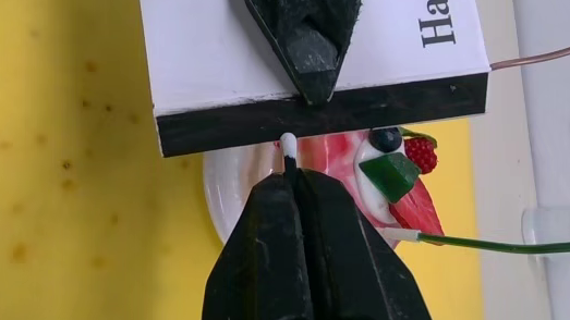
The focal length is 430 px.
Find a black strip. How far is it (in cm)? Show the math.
Location: (323, 113)
Edge pixels: (159, 135), (486, 90)
Span in pixels = sqrt((486 - 159)**2 + (135 - 90)**2) = 330 px
Actual span ~ 9.3 cm
Distance = focal length * actual span / span in pixels = 430 * 9.3 / 330 = 12.1 cm
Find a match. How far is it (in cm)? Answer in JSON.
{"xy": [289, 149], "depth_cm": 11.0}
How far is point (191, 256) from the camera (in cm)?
21.2
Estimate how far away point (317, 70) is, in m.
0.113
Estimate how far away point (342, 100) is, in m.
0.120
